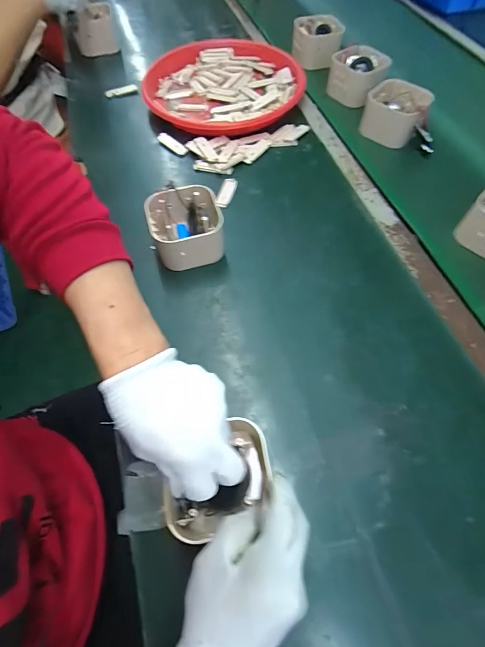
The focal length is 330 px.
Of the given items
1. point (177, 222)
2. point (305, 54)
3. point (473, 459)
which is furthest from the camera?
point (305, 54)

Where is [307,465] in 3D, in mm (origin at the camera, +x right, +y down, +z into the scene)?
(64, 142, 327)

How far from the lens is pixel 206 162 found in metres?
0.533

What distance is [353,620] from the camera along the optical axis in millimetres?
271

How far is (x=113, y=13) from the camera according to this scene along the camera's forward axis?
0.727 m

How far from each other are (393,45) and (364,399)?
37.71 inches

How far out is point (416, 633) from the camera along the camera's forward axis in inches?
10.47

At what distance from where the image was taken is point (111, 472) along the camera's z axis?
1.628 feet

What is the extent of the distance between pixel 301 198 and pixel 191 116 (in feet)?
0.875

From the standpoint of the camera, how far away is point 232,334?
393 mm

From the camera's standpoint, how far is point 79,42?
69.8cm

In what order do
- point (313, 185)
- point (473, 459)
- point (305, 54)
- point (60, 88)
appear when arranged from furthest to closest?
point (60, 88) → point (305, 54) → point (313, 185) → point (473, 459)

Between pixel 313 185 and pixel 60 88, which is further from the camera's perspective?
pixel 60 88

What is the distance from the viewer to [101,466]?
0.493 meters

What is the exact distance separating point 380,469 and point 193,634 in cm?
20.8

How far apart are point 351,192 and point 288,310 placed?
23.8 centimetres

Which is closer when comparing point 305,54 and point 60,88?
point 305,54

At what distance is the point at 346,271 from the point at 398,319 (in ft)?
0.289

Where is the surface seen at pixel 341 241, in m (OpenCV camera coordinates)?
(0.137, -0.114, 0.455)

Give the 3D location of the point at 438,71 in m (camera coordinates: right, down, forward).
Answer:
(0.472, -0.607, 0.790)

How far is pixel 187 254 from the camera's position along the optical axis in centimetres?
41.4

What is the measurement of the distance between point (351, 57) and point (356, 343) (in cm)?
57.1

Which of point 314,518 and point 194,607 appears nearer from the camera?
point 194,607
